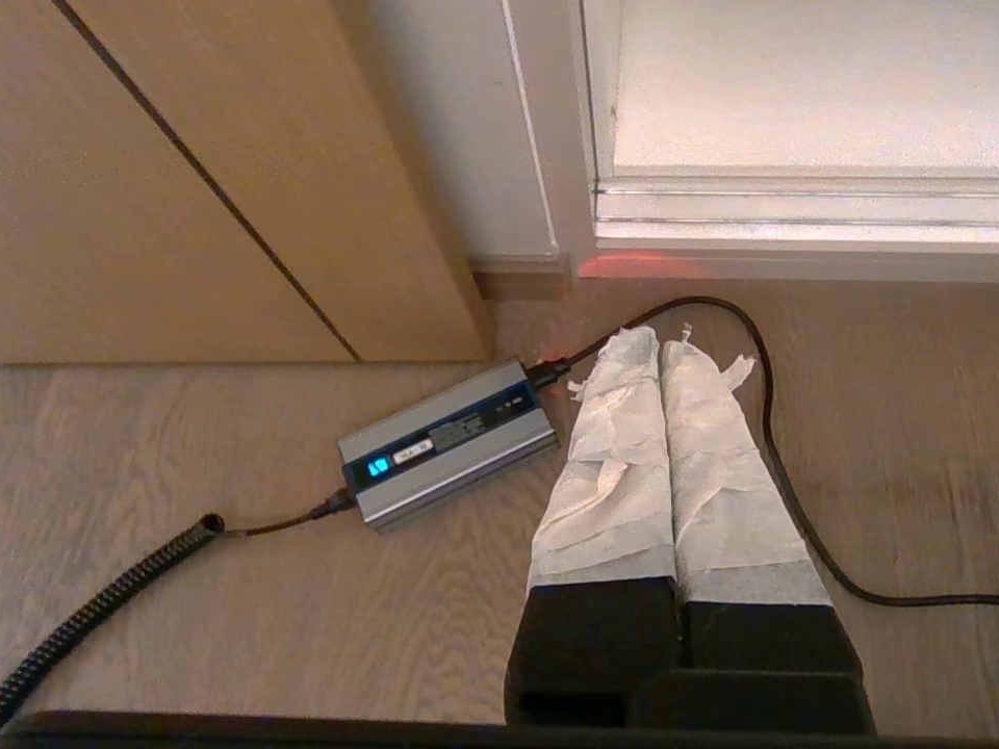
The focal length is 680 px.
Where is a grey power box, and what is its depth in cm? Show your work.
Pixel: (477, 428)
Endpoints: (349, 489), (536, 400)
Size in the image = √((536 − 349)² + (489 − 400)²) = 207 px
Physical size ≈ 20.9 cm
Distance = focal length × physical size ÷ size in the image = 680 × 20.9 ÷ 207 = 68.7 cm
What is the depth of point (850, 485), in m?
0.703
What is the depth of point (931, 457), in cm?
71.1
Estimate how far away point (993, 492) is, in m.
0.692
